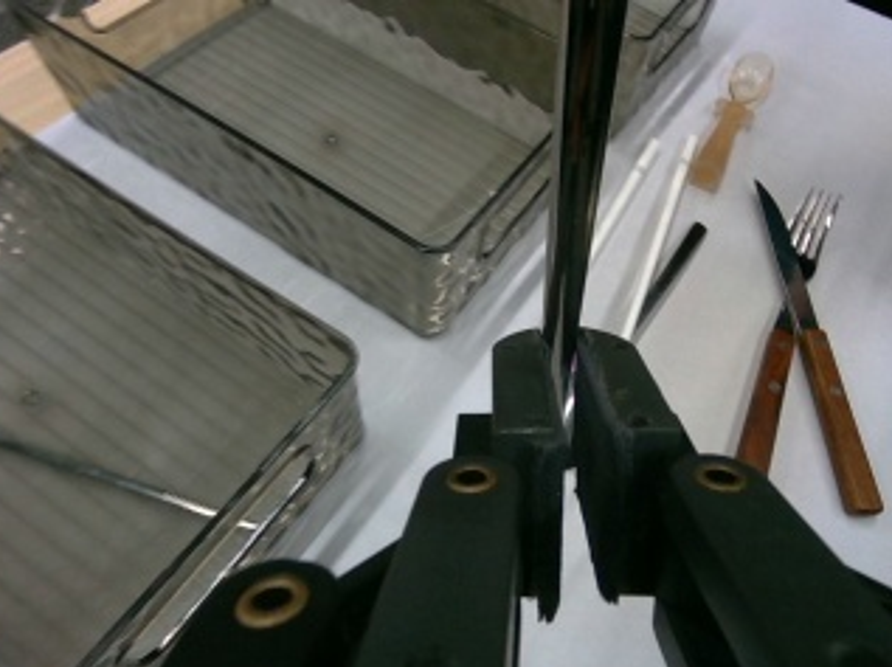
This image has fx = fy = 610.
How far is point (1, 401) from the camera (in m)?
0.266
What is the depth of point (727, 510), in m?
0.064
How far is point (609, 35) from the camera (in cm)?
6.8
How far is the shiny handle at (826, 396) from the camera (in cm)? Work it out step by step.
Real span ≈ 9.6 cm
Edges: (805, 330), (865, 512)
Span in pixels = √((865 − 805)² + (512 − 330)²) = 192 px
Distance from the camera = focal length × real span ÷ span in pixels = 610 × 9.6 ÷ 192 = 30.5 cm
